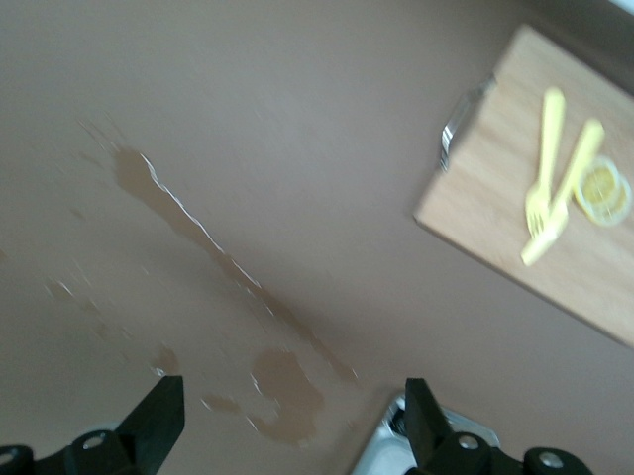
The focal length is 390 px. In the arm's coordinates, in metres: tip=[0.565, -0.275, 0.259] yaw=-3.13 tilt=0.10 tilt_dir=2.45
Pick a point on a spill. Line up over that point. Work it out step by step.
Spill: pixel (280, 380)
Going straight down, the gripper lands at: (291, 260)
Error right in the image ≈ -0.017 m
Error up in the image ≈ -0.141 m
Image right, in the arm's axes = (cos(yaw), sin(yaw)) = (cos(-3.13), sin(-3.13)) = (-1.000, -0.012)
Image up, in the arm's axes = (-sin(yaw), cos(yaw)) = (0.012, -1.000)
Move = error right × image right + error up × image up = -0.017 × (-1.000, -0.012) + (-0.141) × (0.012, -1.000) = (0.015, 0.141) m
New position = tip + move = (0.565, -0.275) + (0.015, 0.141) = (0.580, -0.134) m
Distance to move = √(0.015² + 0.141²) = 0.142 m
Lined up before the move (within 0.02 m)? 0.142 ≥ 0.02, so no
